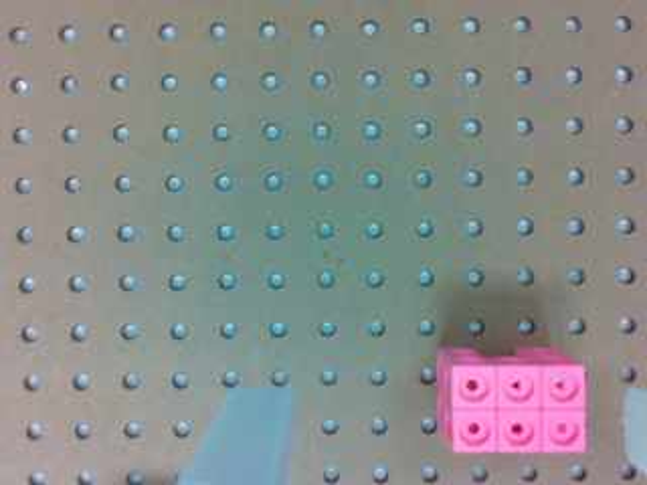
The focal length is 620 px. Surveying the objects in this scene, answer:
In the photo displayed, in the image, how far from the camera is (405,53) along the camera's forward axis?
1.309 ft

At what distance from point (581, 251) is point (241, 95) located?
24.0cm

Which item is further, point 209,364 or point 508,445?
point 209,364

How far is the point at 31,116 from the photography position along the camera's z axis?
40.3 centimetres

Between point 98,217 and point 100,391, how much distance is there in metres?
0.11

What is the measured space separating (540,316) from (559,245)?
4.7cm

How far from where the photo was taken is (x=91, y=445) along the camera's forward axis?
405 millimetres

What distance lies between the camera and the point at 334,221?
0.40 metres

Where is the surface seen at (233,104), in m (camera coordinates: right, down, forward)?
(-0.059, -0.089, 0.401)

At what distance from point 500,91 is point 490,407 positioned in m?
0.20

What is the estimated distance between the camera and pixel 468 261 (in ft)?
1.32

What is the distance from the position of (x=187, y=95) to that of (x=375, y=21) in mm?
130

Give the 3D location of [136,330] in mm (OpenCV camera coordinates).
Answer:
(-122, 58, 404)

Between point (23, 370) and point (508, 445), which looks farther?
point (23, 370)

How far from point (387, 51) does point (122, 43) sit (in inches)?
6.71

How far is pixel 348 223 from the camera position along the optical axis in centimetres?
40.1

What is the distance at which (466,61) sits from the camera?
398mm

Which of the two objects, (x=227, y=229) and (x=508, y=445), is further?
(x=227, y=229)

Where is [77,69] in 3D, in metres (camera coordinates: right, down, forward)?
(-0.159, -0.110, 0.403)

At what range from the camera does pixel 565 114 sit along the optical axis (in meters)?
0.40

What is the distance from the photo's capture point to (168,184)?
40.3 cm
